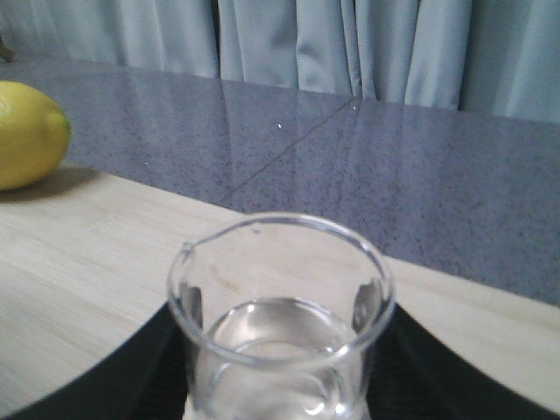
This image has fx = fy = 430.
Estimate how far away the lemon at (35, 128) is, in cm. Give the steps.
Actual span: about 5.7 cm
Edge pixels: (35, 88), (35, 181)
Span in the image = 181 - 88 = 93 px
Distance = focal length * actual span / span in the image = 430 * 5.7 / 93 = 26.4 cm
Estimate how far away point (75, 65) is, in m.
0.710
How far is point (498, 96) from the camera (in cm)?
47.6
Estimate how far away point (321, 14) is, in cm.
51.1
